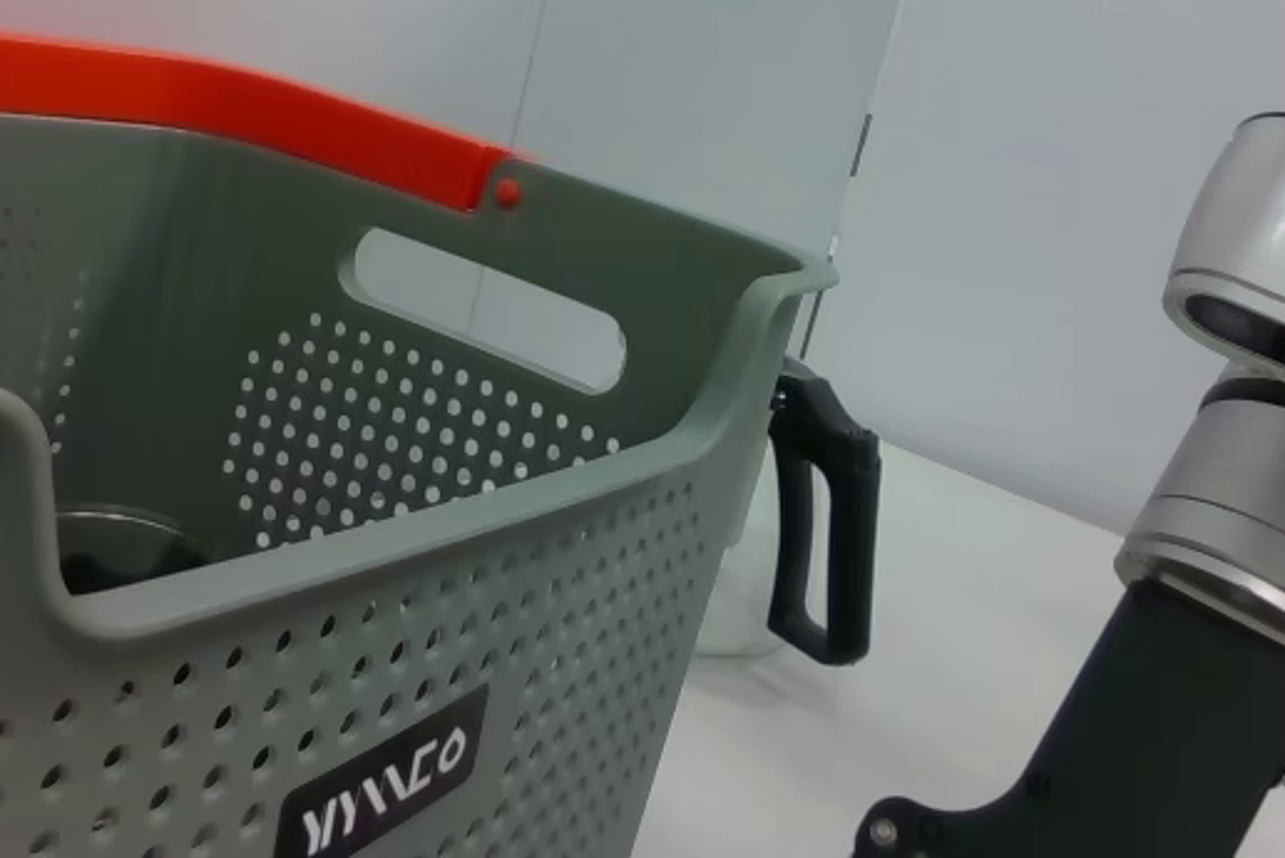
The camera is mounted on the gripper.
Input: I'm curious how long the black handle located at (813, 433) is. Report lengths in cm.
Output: 11.0 cm
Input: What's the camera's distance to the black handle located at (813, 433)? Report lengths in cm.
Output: 58.3 cm
